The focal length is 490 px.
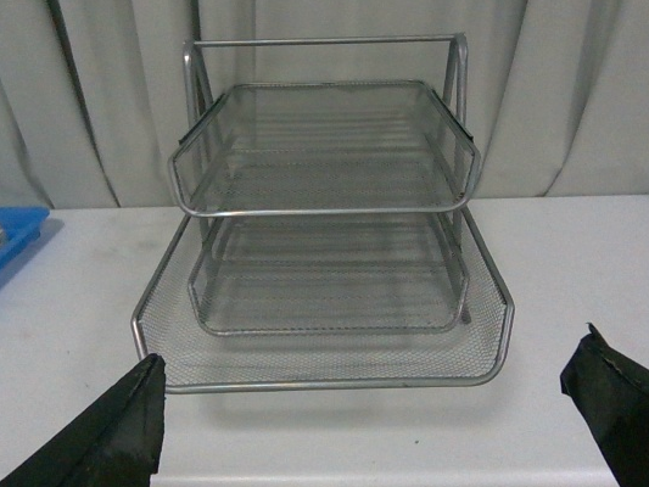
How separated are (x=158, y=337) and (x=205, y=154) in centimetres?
24.7

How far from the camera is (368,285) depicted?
0.58 metres

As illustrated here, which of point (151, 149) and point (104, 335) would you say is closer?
point (104, 335)

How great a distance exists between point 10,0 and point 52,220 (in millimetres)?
314

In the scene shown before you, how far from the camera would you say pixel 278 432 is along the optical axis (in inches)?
15.96

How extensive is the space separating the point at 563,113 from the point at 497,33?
0.16 meters

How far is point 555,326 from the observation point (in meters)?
0.52

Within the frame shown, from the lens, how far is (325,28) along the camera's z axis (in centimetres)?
63.0

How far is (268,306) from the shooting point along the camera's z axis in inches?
21.71

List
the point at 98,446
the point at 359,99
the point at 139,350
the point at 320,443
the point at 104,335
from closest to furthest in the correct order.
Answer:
the point at 98,446, the point at 139,350, the point at 320,443, the point at 104,335, the point at 359,99

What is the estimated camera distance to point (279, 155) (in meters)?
0.72

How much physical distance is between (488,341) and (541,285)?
0.28 metres

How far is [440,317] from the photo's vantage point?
1.752 ft

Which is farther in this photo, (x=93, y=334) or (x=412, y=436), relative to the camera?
(x=93, y=334)

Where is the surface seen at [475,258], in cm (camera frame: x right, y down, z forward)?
(12.6, 1.3, 40.8)

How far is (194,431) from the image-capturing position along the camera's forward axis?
1.332ft

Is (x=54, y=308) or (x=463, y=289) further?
(x=54, y=308)

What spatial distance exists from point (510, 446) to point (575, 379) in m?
0.34

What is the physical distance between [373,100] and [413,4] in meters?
0.13

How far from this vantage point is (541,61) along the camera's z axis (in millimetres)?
649

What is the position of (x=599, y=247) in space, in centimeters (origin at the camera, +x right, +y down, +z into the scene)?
(36.7, 0.6, 65.4)

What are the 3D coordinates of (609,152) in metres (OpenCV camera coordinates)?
(0.424, -0.135, 0.731)

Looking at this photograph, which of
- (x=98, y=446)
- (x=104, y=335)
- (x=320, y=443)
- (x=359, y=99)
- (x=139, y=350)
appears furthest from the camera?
(x=359, y=99)
